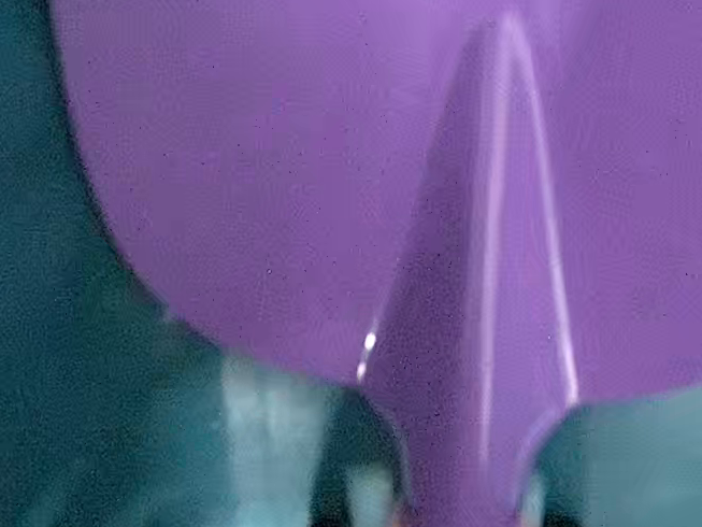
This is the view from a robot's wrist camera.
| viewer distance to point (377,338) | 3.1 inches |
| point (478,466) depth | 3.1 inches |
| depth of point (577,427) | 3.5 inches |
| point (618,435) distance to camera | 3.5 inches |
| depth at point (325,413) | 3.6 inches |
